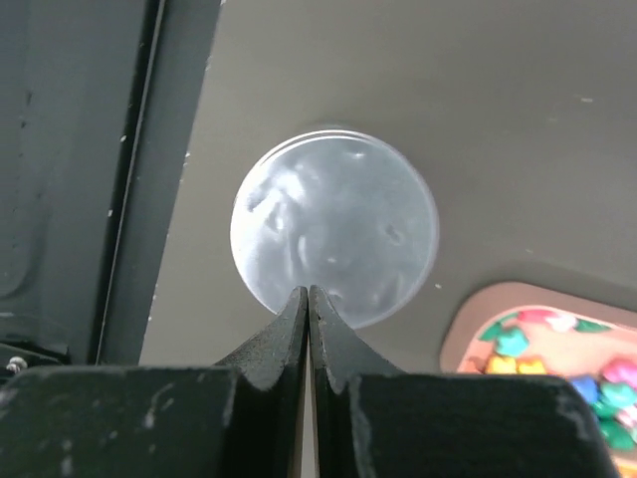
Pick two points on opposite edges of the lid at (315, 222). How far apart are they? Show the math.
True size: about 8.8 cm
Edge pixels: (234, 206), (437, 246)
Size in the image = sqrt((437 - 234)^2 + (246 - 206)^2) = 207 px
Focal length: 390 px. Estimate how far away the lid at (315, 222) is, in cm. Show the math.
Distance = focal length * true size / size in the image = 390 * 8.8 / 207 = 16.6 cm
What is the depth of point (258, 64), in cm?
23.4
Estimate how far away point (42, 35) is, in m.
0.227
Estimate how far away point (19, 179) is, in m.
0.258
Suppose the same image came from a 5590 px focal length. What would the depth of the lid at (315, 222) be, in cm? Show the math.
Distance = focal length * true size / size in the image = 5590 * 8.8 / 207 = 237.6 cm
